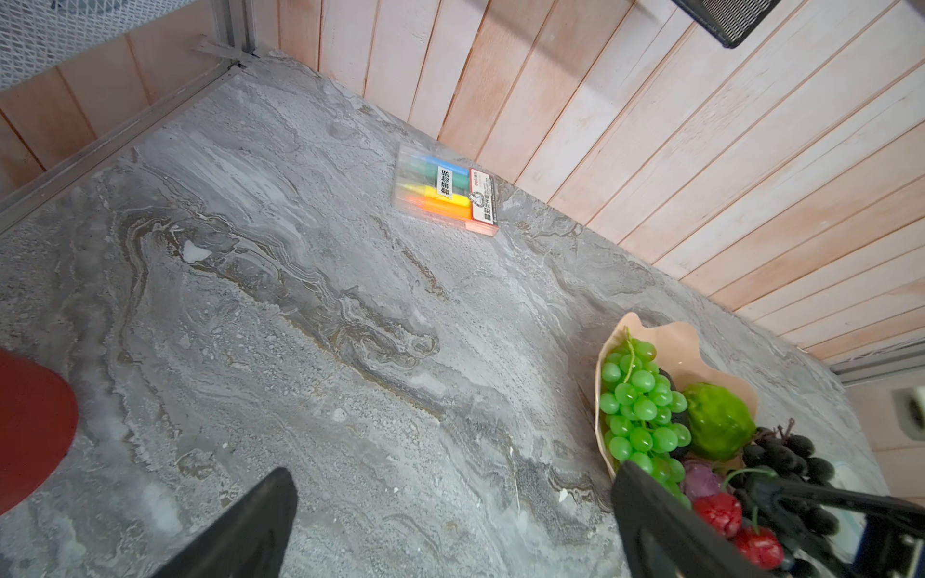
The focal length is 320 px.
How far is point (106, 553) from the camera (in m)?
0.183
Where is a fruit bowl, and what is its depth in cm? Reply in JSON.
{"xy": [676, 342], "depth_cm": 37.1}
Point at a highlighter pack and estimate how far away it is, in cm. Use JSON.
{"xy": [448, 193], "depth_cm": 40.0}
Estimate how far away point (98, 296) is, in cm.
23.5
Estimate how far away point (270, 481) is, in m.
0.085
